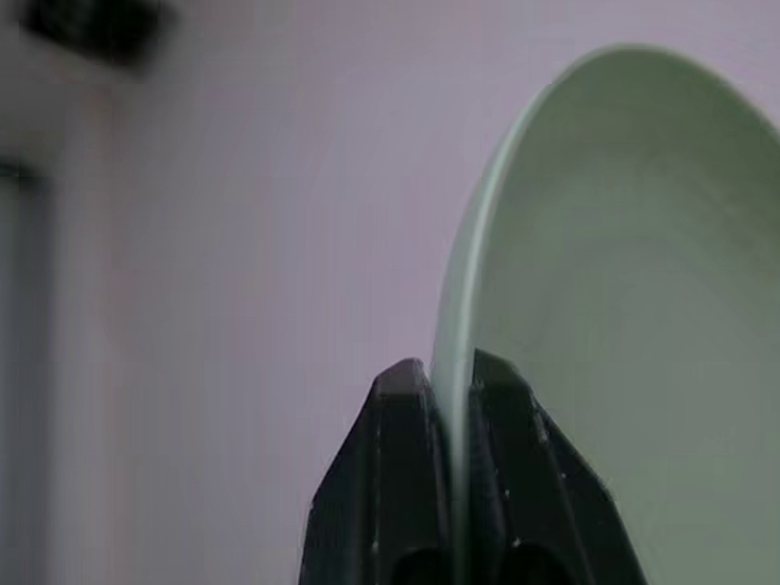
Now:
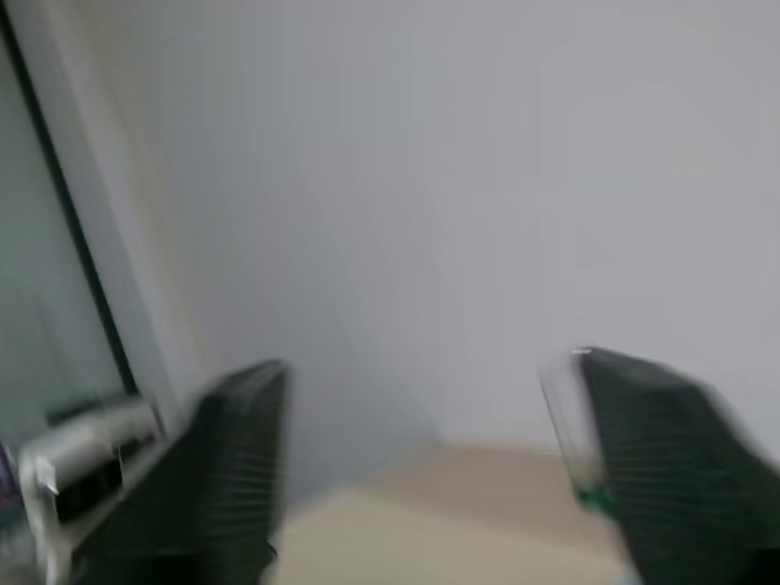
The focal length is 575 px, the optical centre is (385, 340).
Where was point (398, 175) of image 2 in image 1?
hidden
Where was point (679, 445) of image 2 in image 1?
on the gripper
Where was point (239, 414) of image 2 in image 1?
on the gripper
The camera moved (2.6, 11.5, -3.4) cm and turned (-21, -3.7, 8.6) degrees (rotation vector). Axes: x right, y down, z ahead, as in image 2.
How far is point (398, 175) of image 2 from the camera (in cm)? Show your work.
In image 1: hidden, so can't triangulate
Depth ≈ 86.2 cm
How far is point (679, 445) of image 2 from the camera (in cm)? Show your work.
In image 1: it moves with the camera, so can't triangulate
Depth ≈ 7.1 cm
